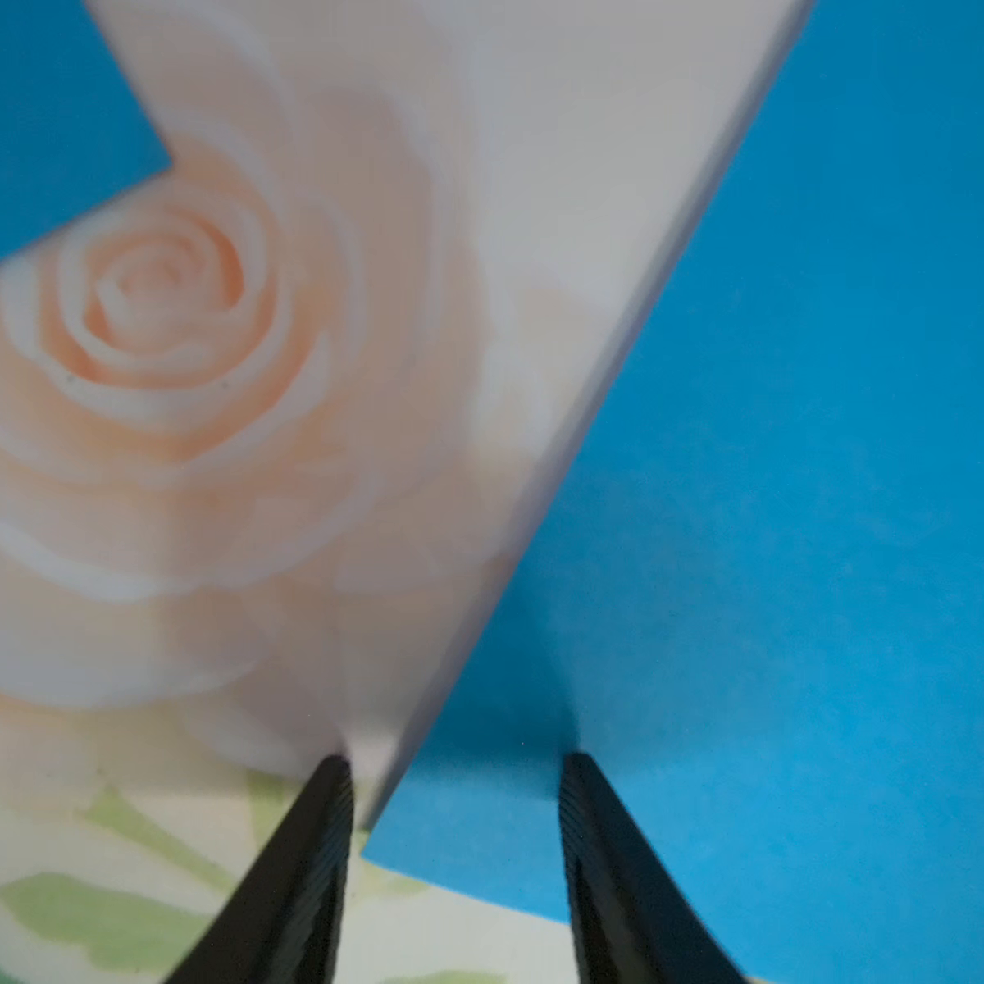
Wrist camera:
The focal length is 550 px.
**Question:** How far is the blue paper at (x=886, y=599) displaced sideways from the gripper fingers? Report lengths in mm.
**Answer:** It's 70 mm right.

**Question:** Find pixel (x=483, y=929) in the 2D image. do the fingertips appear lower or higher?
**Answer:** The fingertips are higher in the 2D image.

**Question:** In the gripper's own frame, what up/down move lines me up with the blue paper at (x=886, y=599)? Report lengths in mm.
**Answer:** Shift 30 mm up.

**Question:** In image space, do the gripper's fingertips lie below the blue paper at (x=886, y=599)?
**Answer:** Yes.

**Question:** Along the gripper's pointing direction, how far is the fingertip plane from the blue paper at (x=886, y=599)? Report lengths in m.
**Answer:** 0.010 m more.

